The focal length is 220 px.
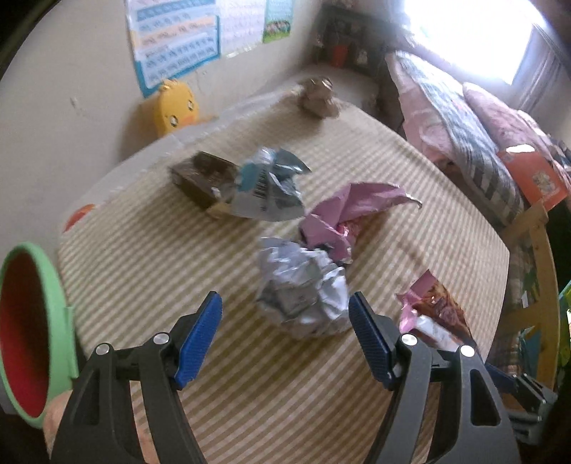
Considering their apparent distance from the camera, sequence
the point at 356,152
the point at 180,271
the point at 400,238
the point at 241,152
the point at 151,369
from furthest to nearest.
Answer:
1. the point at 356,152
2. the point at 241,152
3. the point at 400,238
4. the point at 180,271
5. the point at 151,369

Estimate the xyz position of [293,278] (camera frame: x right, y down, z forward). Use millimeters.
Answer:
(5, 23, 133)

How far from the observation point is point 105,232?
184 millimetres

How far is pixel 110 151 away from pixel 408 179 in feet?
2.168

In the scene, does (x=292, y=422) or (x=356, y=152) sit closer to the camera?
(x=292, y=422)

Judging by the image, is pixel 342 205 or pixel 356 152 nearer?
pixel 342 205

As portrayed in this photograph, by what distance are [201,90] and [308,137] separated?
636mm

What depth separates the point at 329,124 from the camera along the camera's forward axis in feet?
1.008

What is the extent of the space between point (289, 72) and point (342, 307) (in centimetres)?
172.8

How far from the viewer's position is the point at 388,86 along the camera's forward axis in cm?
128.9

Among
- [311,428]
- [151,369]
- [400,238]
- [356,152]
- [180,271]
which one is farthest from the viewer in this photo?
[356,152]

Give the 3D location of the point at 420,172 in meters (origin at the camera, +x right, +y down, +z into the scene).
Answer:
(0.211, -0.106, 0.287)

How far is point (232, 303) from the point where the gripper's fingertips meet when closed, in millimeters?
64

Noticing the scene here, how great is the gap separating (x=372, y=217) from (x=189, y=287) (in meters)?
0.199

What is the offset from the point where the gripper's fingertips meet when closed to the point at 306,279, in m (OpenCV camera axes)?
(0.013, -0.011, 0.001)

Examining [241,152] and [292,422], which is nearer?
[292,422]

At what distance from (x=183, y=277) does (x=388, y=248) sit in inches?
8.04

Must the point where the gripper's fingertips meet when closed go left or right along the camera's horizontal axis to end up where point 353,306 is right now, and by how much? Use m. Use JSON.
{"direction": "right", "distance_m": 0.034}

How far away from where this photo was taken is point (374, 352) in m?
0.075

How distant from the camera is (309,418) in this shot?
0.439 feet

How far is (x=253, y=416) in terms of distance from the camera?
13.1 centimetres

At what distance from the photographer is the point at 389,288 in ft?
0.636

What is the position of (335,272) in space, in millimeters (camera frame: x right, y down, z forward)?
(33, 21, 142)

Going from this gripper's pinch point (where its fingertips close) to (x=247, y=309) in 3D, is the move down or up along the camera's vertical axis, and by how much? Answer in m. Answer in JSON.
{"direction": "down", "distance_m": 0.022}

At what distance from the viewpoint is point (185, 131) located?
270 millimetres

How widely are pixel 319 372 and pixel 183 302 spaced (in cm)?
12.8

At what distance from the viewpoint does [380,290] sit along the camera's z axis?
193mm
